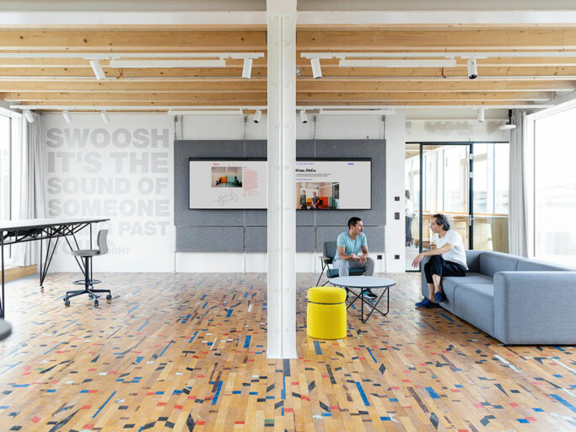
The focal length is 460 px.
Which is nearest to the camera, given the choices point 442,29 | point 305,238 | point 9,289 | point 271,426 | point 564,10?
point 271,426

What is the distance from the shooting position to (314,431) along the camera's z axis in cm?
251

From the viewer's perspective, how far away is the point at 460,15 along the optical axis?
424 cm

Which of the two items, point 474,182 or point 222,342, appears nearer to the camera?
point 222,342

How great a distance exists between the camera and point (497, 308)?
4.10 m

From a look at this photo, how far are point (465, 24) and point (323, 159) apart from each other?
3899 mm

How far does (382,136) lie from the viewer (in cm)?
848

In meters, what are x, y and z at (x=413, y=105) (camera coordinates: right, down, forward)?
(2.16, -1.89, 7.93)

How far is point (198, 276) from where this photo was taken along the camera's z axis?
26.2 ft

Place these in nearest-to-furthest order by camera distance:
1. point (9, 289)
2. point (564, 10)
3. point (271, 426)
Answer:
point (271, 426) < point (564, 10) < point (9, 289)

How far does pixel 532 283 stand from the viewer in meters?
3.95

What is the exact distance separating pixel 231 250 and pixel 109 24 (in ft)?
15.5

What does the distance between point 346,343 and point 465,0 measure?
10.8 ft

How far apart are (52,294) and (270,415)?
4739mm

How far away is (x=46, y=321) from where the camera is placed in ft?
15.8

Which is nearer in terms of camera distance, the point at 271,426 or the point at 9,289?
the point at 271,426

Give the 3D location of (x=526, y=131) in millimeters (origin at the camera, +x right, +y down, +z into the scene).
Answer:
(4191, -1489, 8138)

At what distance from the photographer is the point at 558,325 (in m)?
4.02

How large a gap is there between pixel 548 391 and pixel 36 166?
814 centimetres

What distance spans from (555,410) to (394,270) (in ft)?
18.9

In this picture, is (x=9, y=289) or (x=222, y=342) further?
(x=9, y=289)

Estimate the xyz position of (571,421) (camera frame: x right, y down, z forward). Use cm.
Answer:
(161, 117, 264)

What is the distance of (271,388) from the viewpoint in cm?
311
